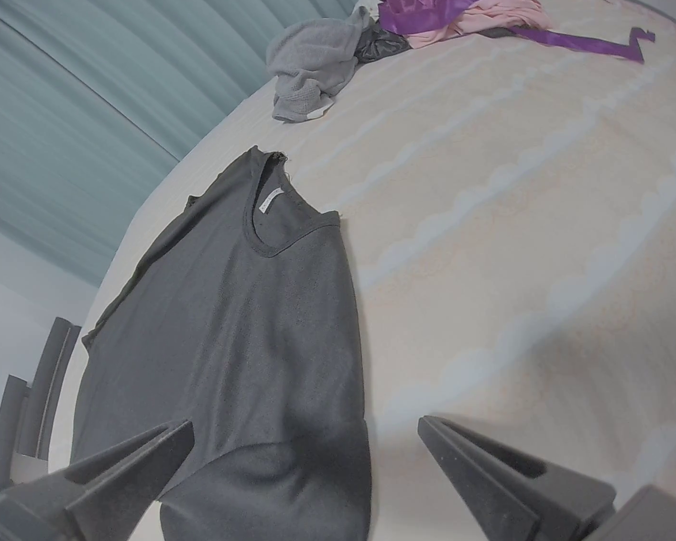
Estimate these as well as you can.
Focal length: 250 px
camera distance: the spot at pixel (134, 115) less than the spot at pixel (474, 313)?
No.
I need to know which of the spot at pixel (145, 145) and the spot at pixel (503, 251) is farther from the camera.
The spot at pixel (145, 145).
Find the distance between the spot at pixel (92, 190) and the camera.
~119.0 cm.
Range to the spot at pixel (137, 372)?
~21.7 cm.
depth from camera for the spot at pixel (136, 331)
~27.3 cm.
